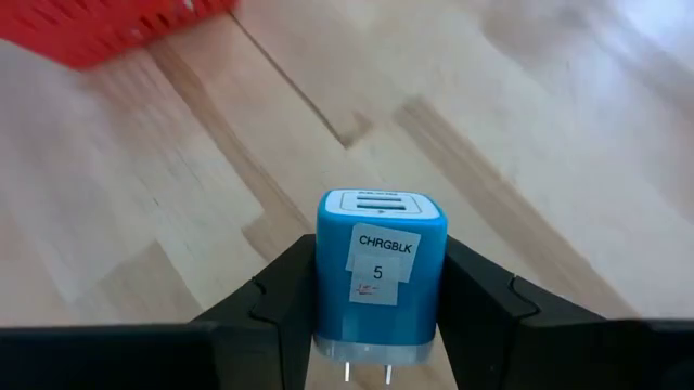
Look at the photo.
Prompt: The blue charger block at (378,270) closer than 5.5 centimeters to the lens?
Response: no

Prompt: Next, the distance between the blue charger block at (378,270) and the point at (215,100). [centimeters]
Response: 12.4 centimeters

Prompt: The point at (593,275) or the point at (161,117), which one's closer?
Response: the point at (593,275)

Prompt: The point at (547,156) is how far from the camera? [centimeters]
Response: 15.3 centimeters

